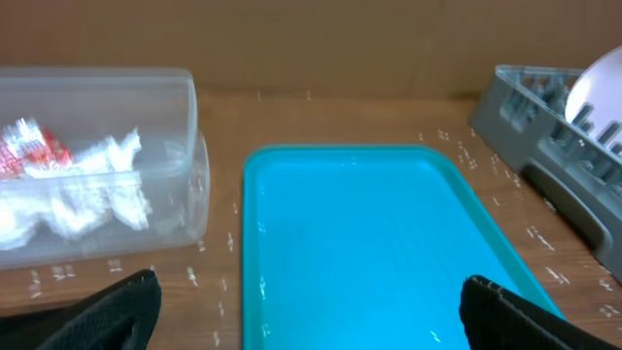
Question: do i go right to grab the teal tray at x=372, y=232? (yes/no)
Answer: yes

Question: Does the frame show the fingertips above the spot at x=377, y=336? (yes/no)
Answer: yes

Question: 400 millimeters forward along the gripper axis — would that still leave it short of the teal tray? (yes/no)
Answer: no

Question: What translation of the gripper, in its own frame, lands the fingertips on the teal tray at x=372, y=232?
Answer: right by 71 millimeters, down by 152 millimeters, forward by 235 millimeters

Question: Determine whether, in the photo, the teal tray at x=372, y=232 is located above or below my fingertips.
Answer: above

